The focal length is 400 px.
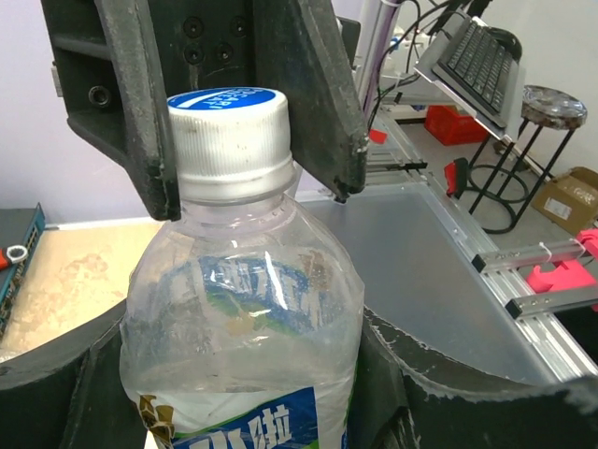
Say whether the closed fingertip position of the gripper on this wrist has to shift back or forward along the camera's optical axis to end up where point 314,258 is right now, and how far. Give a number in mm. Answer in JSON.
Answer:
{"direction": "back", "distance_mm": 47}

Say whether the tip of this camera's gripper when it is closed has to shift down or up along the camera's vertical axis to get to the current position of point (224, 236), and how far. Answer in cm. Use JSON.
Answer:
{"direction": "up", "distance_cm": 2.2}

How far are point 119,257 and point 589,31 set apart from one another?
2.80m

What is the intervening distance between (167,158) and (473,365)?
0.73 metres

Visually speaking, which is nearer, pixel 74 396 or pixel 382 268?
pixel 74 396

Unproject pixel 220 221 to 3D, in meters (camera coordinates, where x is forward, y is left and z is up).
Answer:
(0.093, 0.018, 0.001)

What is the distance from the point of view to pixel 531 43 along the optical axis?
104.24 inches

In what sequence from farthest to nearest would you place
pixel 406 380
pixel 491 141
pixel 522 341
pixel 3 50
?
pixel 491 141 → pixel 522 341 → pixel 3 50 → pixel 406 380

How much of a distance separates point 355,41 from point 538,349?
2.010 ft

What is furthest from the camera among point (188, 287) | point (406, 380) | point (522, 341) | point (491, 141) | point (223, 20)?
point (491, 141)

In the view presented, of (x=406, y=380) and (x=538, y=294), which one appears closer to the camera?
(x=406, y=380)

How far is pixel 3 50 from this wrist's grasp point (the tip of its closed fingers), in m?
0.67

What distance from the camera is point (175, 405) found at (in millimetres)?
92

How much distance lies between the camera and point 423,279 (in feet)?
2.64

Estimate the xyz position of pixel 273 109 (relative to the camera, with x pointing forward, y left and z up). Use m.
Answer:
(0.087, 0.006, 0.025)

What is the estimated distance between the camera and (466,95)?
633mm

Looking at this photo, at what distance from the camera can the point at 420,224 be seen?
92.2cm

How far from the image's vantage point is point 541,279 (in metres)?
0.84

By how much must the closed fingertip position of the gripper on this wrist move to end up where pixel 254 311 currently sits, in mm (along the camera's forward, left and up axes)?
(-57, -8, 5)

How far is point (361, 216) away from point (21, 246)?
0.66 m

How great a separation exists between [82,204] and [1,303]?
0.870 ft

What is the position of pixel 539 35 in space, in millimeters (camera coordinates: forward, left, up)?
(2595, -1487, 1175)

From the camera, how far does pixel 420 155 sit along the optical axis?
3.752 feet

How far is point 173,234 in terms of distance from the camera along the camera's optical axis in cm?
9.8

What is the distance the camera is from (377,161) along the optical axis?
108.1 cm

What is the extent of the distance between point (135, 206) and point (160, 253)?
2.614ft

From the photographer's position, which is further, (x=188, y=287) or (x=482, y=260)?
(x=482, y=260)
